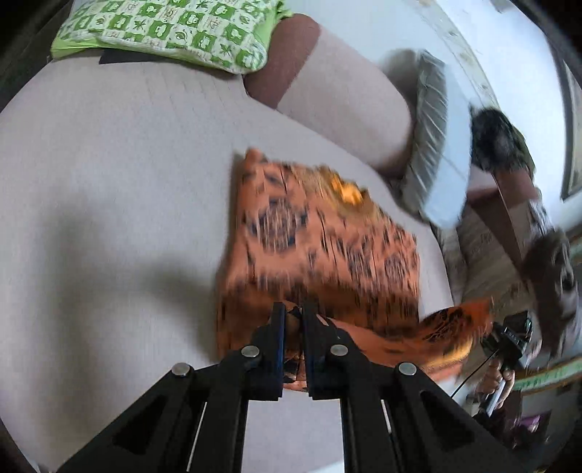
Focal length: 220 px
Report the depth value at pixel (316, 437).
The distance between the lens and pixel (316, 437) is 24.8 cm.
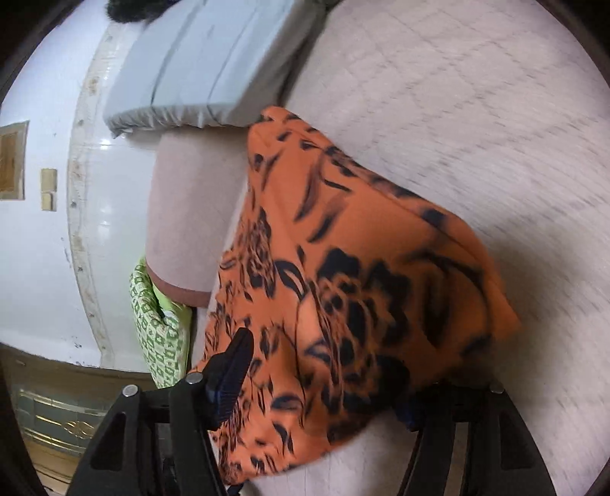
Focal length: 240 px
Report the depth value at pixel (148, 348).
The distance between the lens and pixel (148, 348) is 59.5 cm.
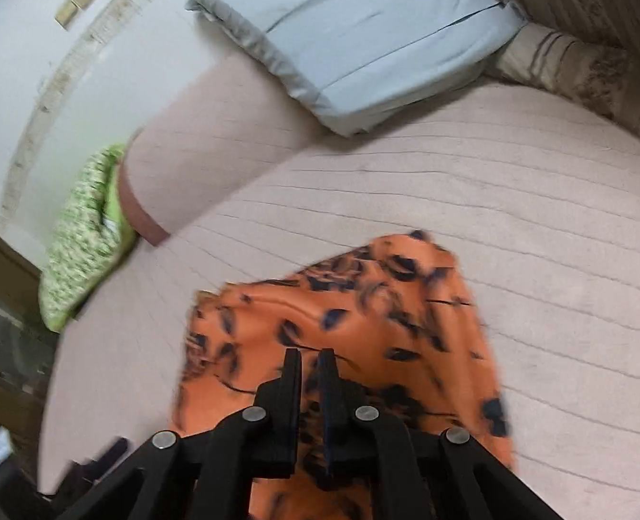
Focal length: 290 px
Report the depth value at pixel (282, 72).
The distance between the lens and pixel (282, 72) is 32.6 cm.
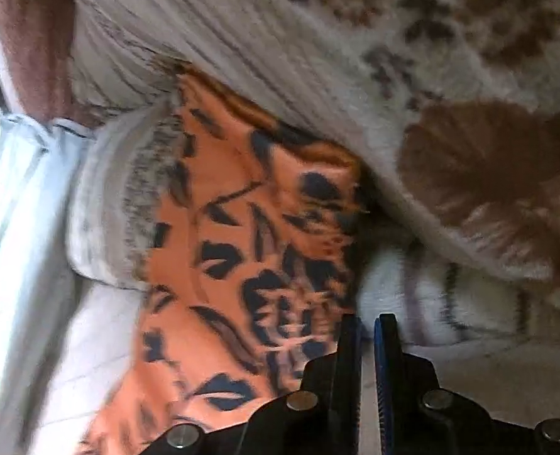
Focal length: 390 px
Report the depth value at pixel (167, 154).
The distance between the lens and pixel (167, 154) is 23.2 cm.
